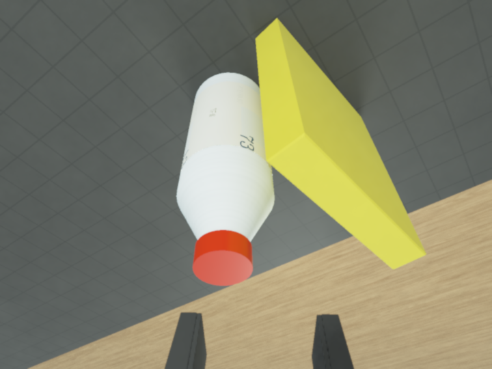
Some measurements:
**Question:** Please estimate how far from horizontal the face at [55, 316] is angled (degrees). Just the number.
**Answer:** 0

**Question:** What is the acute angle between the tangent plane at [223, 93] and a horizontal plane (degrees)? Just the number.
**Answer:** 90

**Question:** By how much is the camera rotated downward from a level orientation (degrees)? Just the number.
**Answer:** 48

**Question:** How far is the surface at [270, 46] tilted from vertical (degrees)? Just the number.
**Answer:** 0

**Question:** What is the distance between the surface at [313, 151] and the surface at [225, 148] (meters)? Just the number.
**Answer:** 0.07

